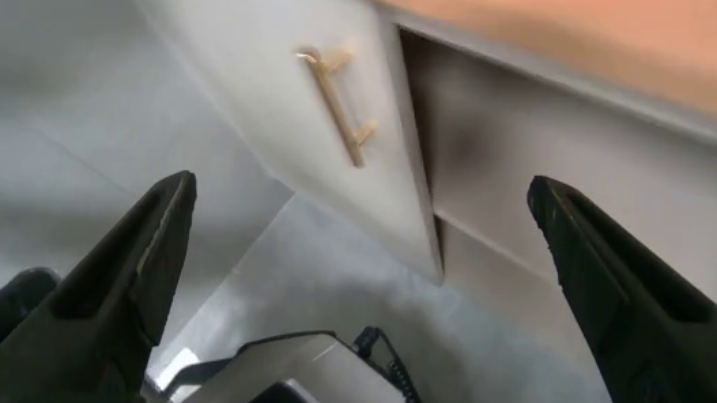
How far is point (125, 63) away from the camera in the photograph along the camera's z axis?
56.3 centimetres

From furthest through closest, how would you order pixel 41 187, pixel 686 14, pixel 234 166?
pixel 234 166
pixel 41 187
pixel 686 14

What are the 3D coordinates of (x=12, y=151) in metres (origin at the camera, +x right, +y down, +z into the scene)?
(-0.421, -0.061, 0.517)

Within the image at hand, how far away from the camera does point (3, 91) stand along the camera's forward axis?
479 millimetres

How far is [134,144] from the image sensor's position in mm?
634

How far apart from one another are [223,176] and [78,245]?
26.5 cm

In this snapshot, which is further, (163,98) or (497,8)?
(163,98)

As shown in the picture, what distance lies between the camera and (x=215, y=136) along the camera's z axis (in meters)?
0.74

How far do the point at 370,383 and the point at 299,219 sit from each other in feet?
1.34

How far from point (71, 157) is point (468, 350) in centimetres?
71.7

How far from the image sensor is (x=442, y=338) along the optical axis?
849mm

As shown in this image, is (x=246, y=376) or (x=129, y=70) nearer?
(x=129, y=70)

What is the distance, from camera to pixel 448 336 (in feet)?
2.77

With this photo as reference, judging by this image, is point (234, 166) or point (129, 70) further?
point (234, 166)

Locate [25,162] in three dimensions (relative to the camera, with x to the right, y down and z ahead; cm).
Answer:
(-41.9, -4.9, 53.5)

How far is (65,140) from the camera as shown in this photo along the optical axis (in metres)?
0.56

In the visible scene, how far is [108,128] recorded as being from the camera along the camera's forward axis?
59.1 centimetres

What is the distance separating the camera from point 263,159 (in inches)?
32.88

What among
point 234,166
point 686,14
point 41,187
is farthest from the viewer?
point 234,166

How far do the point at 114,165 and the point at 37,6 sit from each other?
231mm

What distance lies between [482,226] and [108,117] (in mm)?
508

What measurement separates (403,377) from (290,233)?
0.40 metres

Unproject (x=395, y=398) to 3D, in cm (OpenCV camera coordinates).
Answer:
(6.1, 32.6, 74.1)
